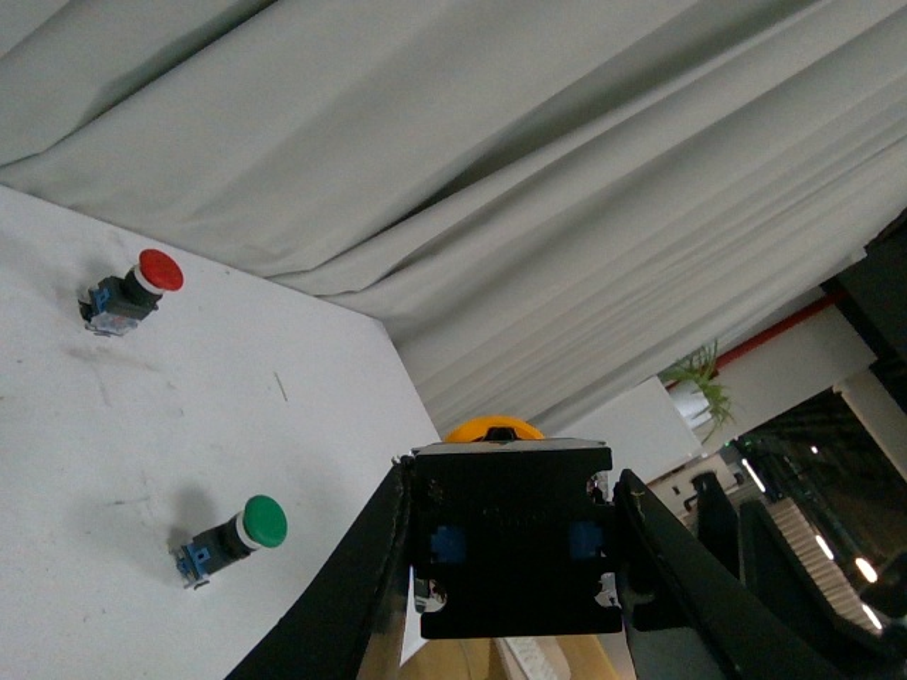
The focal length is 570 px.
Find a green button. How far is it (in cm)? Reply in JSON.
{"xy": [262, 516], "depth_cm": 38.6}
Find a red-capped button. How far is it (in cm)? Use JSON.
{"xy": [159, 268], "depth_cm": 43.1}
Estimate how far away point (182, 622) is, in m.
0.374
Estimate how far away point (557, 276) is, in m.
0.942
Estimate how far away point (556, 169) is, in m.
0.736
